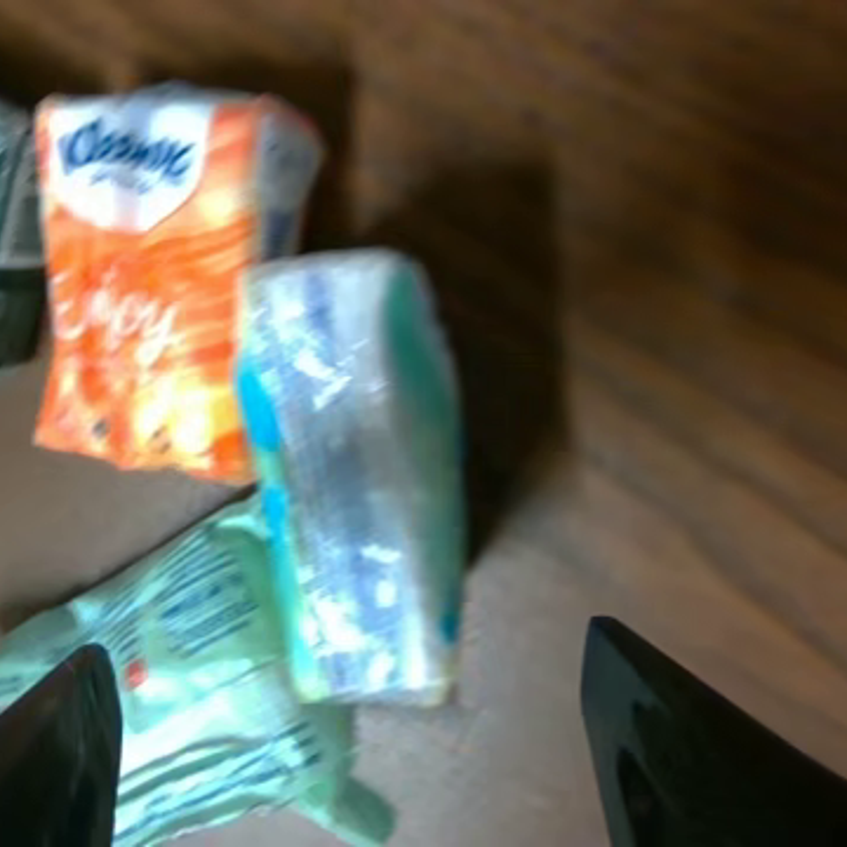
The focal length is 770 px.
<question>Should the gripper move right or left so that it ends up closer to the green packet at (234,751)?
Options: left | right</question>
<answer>left</answer>
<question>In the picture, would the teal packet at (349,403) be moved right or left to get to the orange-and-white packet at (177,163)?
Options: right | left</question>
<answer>left</answer>
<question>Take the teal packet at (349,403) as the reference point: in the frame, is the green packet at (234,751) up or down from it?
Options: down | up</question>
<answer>down</answer>
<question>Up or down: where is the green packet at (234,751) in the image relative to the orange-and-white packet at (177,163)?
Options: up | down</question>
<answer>down</answer>
